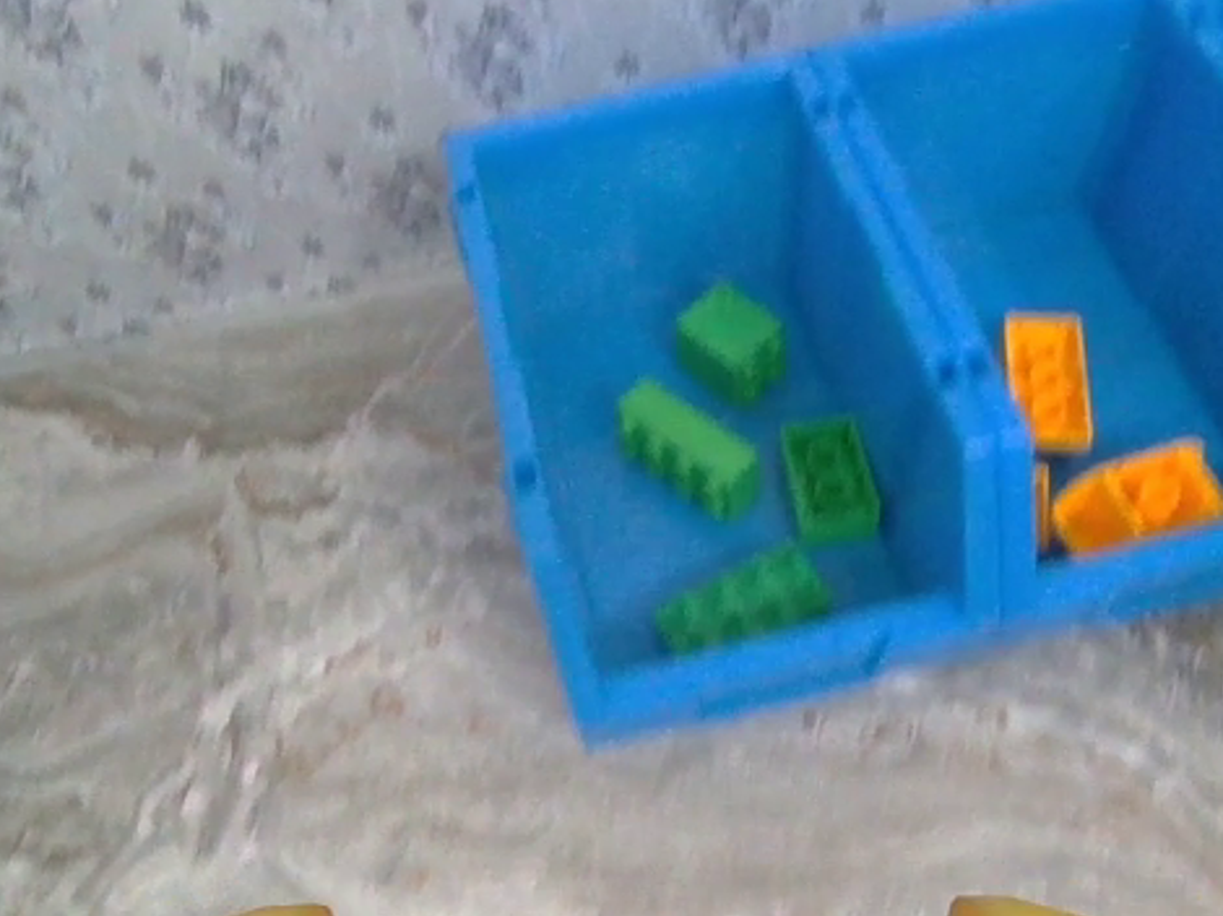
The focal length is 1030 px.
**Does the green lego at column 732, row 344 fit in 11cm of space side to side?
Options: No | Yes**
Yes

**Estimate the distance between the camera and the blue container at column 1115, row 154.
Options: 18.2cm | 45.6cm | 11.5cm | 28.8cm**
45.6cm

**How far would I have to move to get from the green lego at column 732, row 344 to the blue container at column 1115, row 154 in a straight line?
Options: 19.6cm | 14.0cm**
19.6cm

